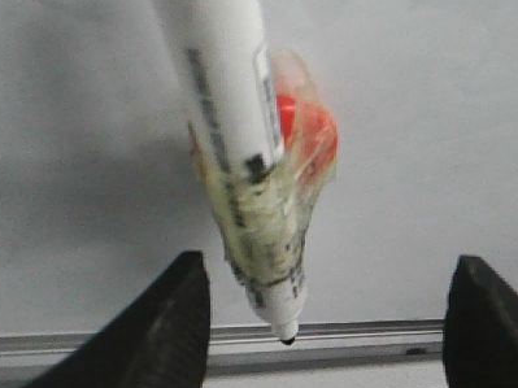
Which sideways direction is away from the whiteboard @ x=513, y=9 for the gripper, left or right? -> left
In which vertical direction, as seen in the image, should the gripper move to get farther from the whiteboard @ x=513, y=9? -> down
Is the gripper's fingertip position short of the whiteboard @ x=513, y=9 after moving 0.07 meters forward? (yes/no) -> no
